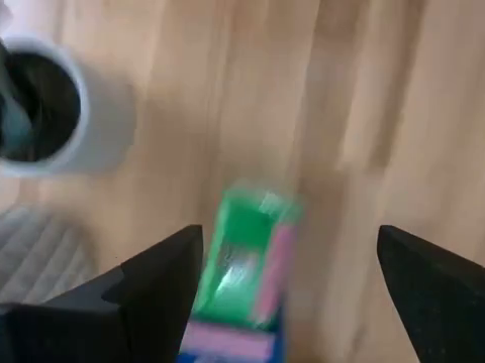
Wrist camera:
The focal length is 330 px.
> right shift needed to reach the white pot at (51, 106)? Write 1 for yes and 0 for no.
0
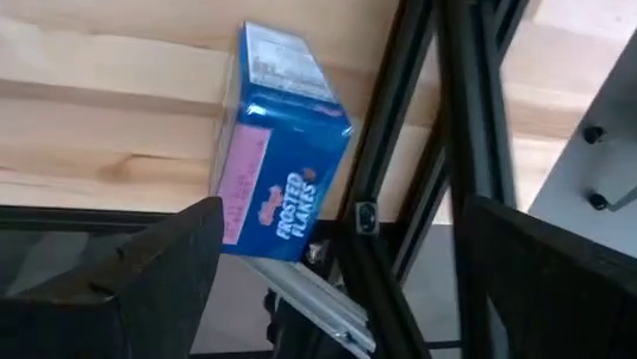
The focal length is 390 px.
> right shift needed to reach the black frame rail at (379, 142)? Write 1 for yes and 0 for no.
1
